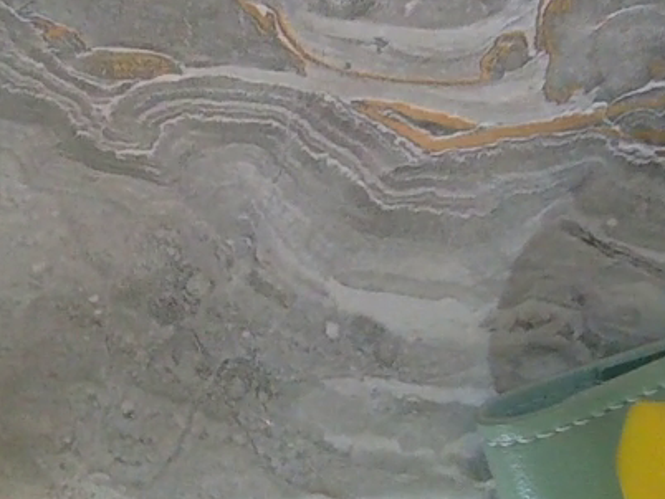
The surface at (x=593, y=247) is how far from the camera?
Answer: 11.9 centimeters
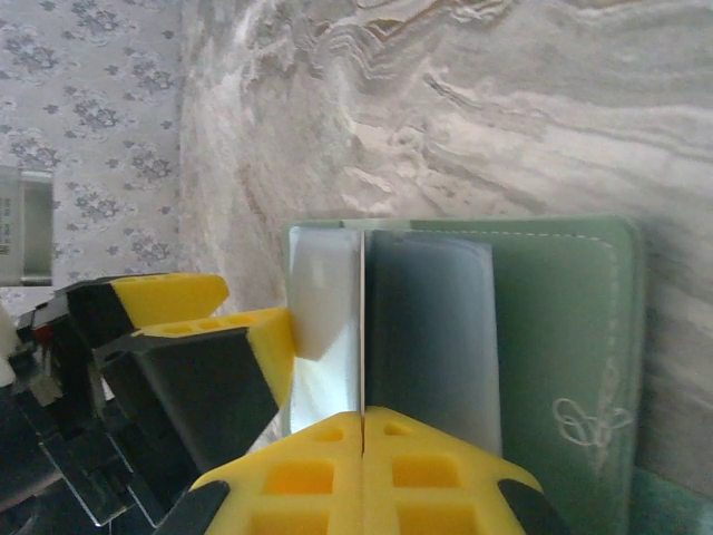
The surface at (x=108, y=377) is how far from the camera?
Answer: 13.5 centimeters
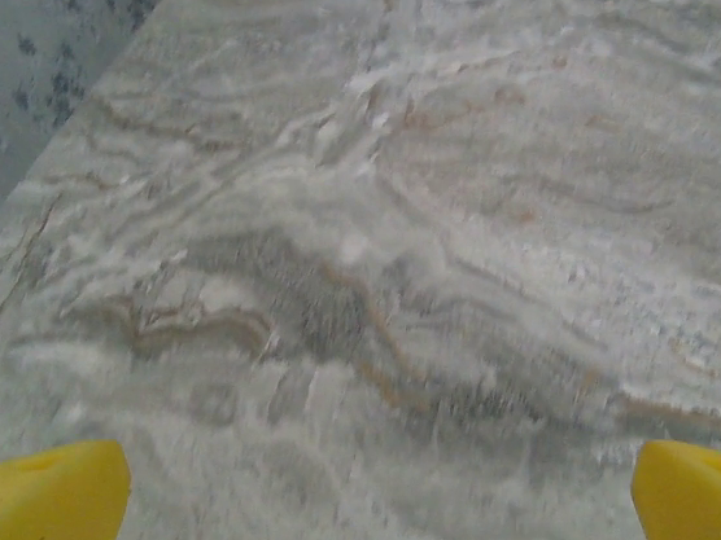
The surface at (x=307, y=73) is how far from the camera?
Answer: 27.3 centimeters
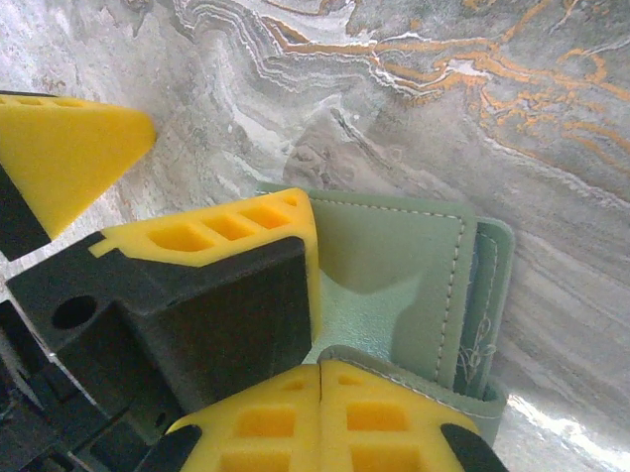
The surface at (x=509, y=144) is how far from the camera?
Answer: 9.4 centimeters
